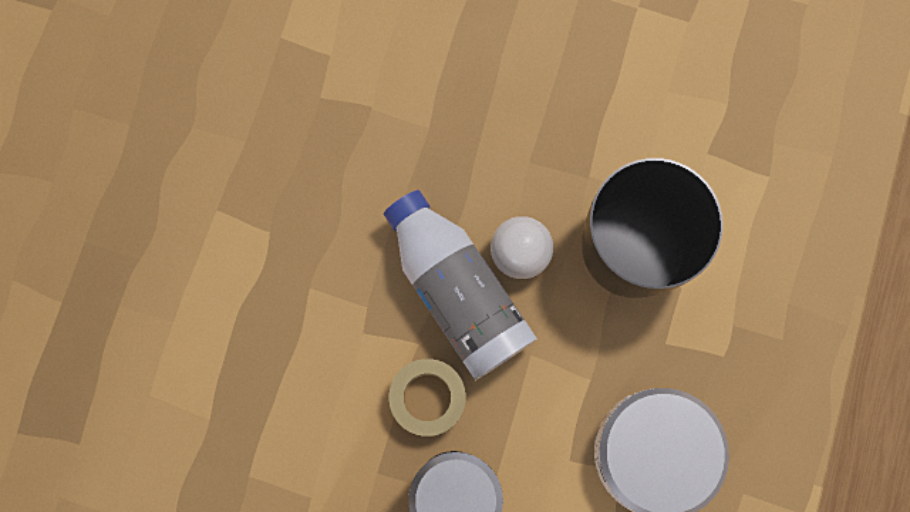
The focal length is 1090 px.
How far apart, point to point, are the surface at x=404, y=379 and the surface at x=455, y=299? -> 6.7cm
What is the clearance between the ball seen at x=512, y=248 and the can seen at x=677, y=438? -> 10.2cm
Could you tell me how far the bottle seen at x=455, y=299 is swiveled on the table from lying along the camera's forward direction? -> 37 degrees
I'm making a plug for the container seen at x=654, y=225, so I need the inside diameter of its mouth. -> 8.1cm
